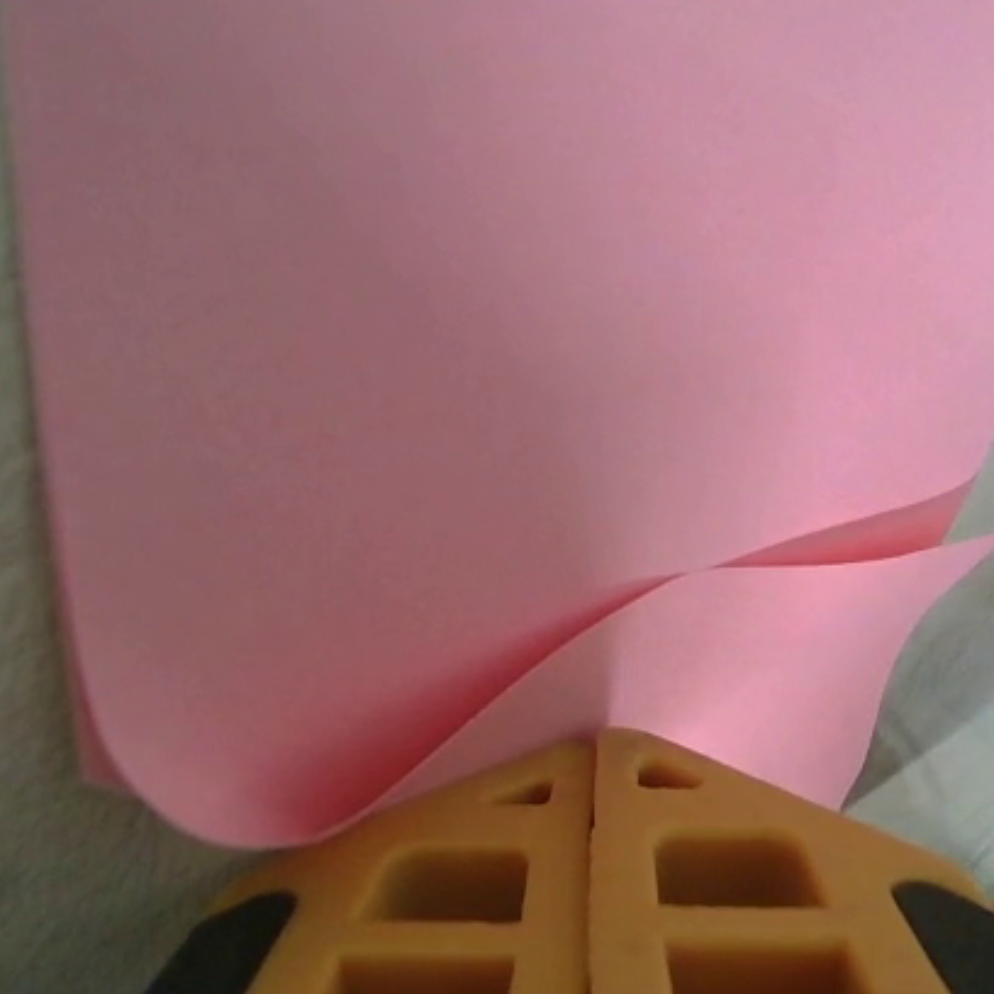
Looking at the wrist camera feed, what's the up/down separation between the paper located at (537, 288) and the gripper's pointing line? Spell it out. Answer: Fifty-two millimetres up.
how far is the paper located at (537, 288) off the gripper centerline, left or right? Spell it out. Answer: Three millimetres left.
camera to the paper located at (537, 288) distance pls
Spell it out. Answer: Sixty-three millimetres.
